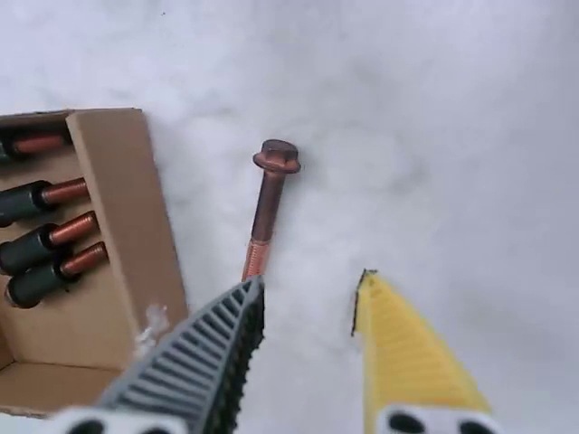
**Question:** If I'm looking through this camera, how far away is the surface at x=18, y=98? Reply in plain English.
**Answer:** The photo places the surface at x=18, y=98 at a depth of 9.0 inches.

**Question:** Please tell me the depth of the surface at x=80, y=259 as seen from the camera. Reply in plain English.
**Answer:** From the look of it, the surface at x=80, y=259 is 9.0 inches from the camera.

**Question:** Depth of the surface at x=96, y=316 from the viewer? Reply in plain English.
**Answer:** The z-distance from the camera to the surface at x=96, y=316 is 10.0 inches.

